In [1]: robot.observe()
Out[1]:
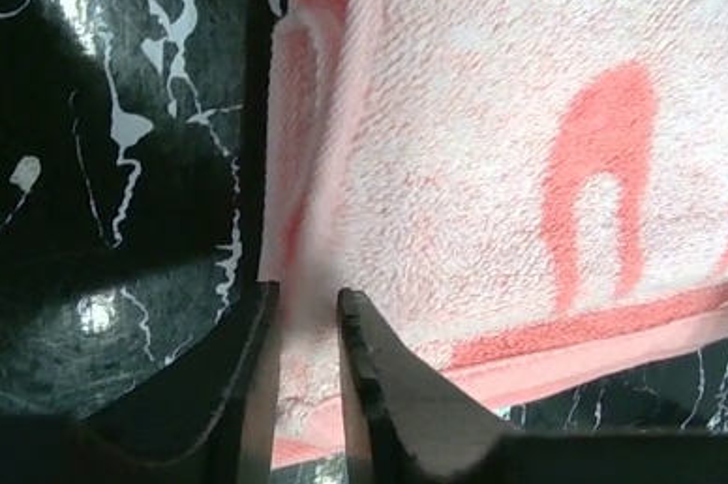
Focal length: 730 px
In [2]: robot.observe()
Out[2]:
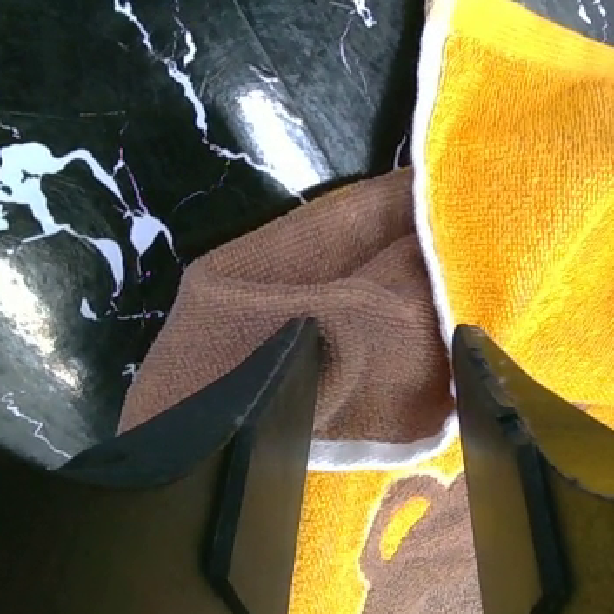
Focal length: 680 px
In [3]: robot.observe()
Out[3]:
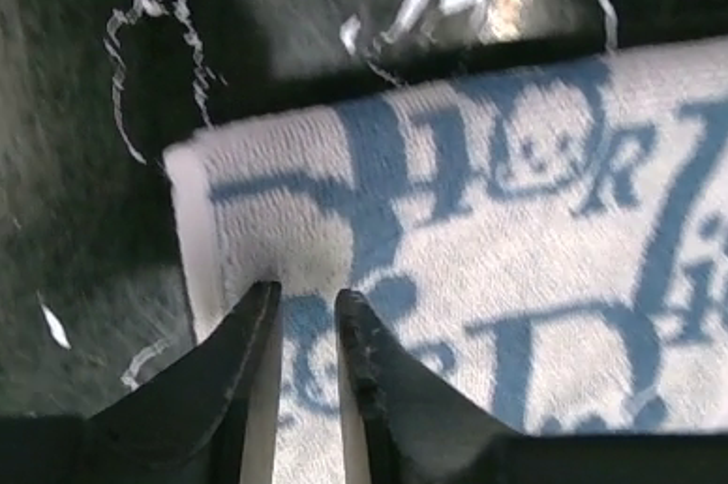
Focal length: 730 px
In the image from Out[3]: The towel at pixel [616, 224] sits 74 mm from the gripper's fingertips.
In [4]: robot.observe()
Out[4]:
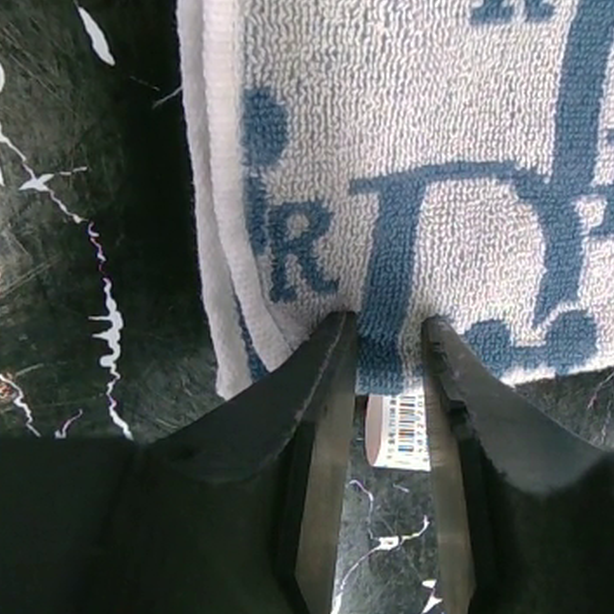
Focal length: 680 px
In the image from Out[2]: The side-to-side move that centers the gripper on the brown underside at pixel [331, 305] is 13 mm left.
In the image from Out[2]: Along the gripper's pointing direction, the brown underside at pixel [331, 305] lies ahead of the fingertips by 9 mm.
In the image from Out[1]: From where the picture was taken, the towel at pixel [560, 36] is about 155 mm away.
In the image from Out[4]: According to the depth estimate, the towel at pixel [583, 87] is 137 mm from the camera.
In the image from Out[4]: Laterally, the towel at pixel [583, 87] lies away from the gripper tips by 40 mm right.
